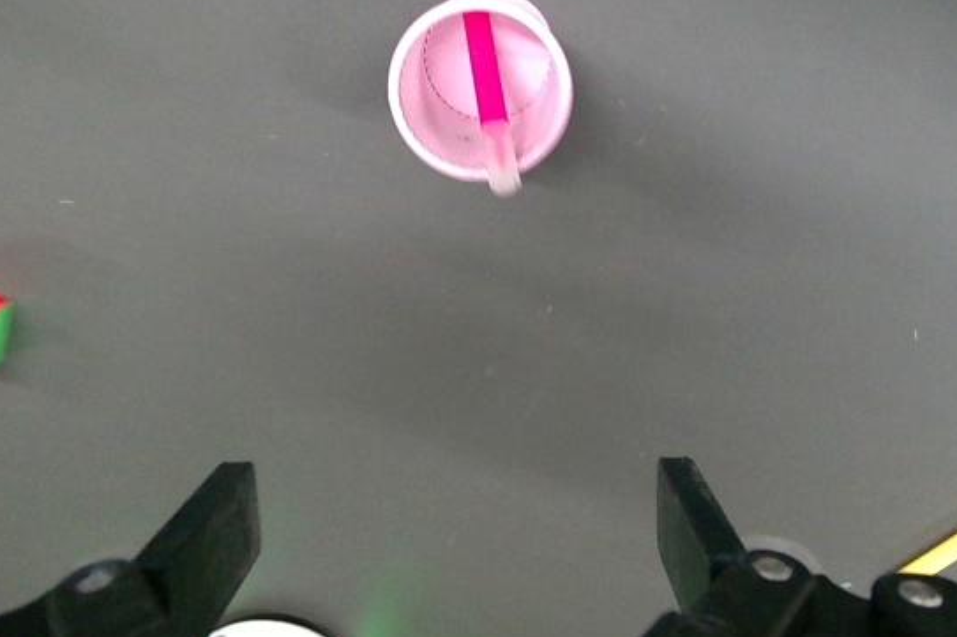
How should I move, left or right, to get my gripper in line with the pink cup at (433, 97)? left
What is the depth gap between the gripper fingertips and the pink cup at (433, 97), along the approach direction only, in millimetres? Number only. 250
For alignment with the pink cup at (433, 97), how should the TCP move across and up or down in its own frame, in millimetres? left by 31; up by 128
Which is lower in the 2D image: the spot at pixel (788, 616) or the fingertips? the spot at pixel (788, 616)
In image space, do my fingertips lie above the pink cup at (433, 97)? no
